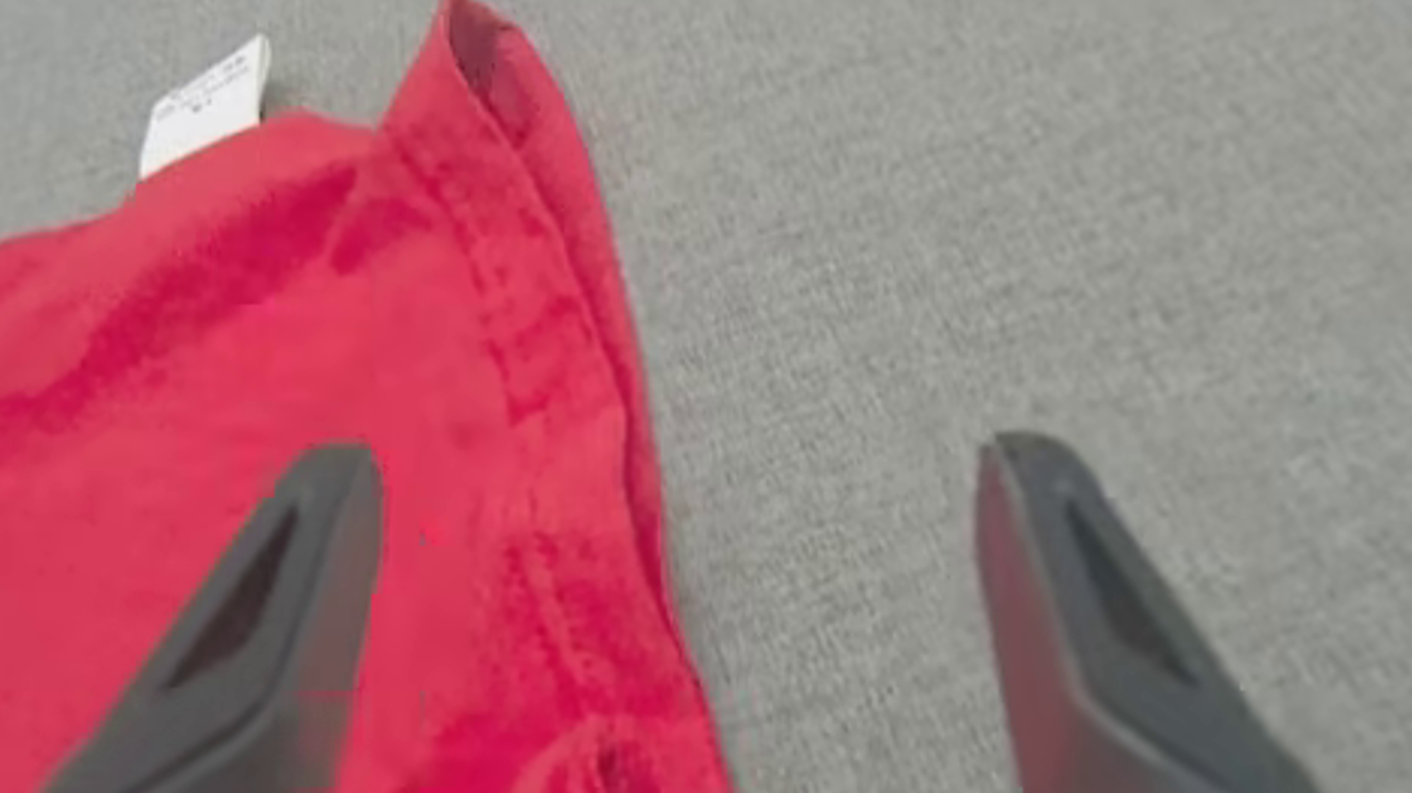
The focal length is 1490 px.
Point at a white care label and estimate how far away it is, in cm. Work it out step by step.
Pixel: (212, 107)
Endpoints: (143, 153), (266, 71)
Size in pixels = √((266 - 143)² + (153 - 71)²) = 148 px
True size ≈ 2.8 cm
Distance = focal length × true size / size in pixels = 1490 × 2.8 / 148 = 28.2 cm
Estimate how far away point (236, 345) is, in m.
0.242
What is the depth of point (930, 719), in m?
0.168
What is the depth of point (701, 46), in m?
0.266
